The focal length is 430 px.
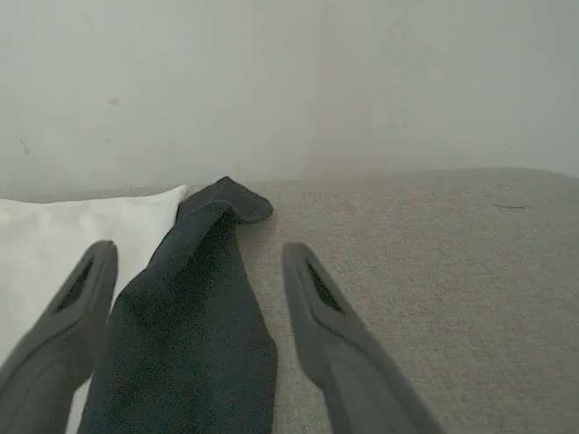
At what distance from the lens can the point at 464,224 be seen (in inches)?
12.07

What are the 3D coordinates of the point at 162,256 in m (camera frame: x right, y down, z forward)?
(-0.063, 0.020, 0.209)

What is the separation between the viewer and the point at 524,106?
19.07 inches

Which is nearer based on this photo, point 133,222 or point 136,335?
point 136,335

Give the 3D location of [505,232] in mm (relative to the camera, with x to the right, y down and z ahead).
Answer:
(133, 9, 303)

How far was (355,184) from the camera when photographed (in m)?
0.354

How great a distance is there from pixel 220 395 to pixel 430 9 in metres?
0.390

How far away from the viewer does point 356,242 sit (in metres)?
0.283

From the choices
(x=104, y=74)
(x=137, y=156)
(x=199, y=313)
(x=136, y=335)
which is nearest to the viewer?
(x=136, y=335)

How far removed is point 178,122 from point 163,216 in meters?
0.191

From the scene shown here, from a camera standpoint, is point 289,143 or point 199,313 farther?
point 289,143

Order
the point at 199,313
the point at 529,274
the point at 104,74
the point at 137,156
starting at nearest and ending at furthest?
1. the point at 199,313
2. the point at 529,274
3. the point at 104,74
4. the point at 137,156

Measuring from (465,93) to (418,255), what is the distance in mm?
263

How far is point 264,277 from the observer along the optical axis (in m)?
0.251

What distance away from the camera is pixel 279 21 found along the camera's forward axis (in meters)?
0.409

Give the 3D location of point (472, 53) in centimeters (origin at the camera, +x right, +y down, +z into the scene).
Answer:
(17.2, -15.7, 44.6)

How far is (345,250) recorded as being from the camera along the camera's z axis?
276mm

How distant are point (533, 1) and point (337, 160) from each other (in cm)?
22.5

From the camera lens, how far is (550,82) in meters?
0.472

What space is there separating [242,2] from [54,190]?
12.54 inches

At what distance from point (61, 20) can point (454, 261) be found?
40.0cm

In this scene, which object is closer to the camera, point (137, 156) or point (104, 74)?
point (104, 74)

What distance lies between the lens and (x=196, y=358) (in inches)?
7.36
